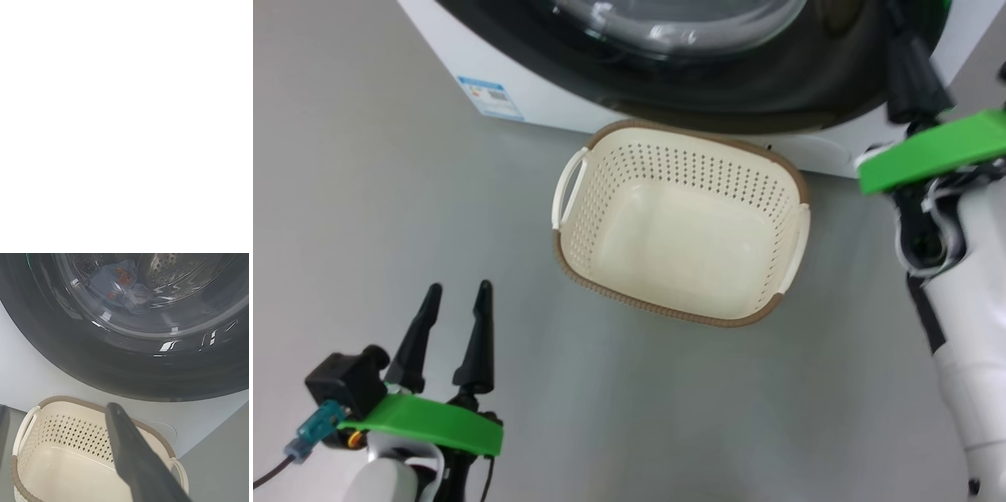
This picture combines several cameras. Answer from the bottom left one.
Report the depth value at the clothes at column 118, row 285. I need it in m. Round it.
approximately 0.43 meters

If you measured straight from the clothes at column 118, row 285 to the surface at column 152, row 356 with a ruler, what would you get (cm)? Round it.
approximately 15 centimeters

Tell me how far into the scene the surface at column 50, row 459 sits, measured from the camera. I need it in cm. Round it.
approximately 50 centimeters

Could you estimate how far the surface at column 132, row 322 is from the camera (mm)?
approximately 403 millimeters

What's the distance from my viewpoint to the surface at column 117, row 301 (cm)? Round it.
approximately 42 centimeters

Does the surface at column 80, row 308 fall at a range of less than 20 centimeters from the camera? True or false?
false

